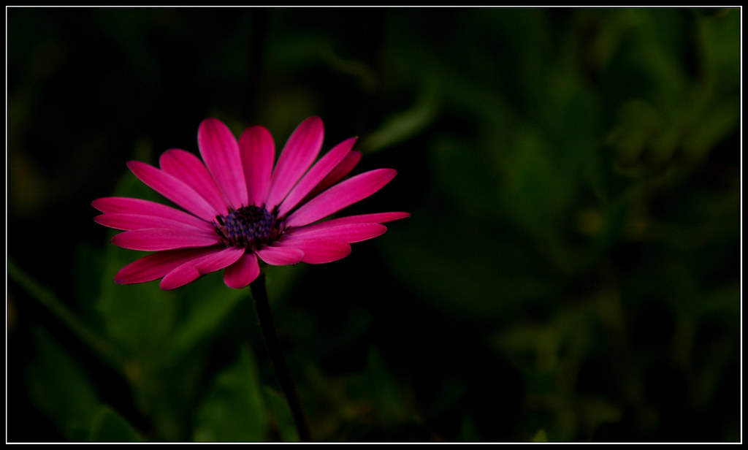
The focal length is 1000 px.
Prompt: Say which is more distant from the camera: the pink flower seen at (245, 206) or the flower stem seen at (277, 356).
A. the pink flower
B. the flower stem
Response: A

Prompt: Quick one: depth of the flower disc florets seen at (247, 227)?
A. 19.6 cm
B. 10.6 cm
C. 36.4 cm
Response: A

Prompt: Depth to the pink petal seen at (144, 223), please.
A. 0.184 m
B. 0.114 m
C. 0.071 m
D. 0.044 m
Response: A

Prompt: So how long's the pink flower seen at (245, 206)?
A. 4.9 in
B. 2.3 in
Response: B

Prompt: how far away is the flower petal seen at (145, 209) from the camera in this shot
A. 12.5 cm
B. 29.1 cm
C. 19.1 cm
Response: C

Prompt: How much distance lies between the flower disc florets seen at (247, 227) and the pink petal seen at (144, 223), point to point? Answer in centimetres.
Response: 2.1 cm

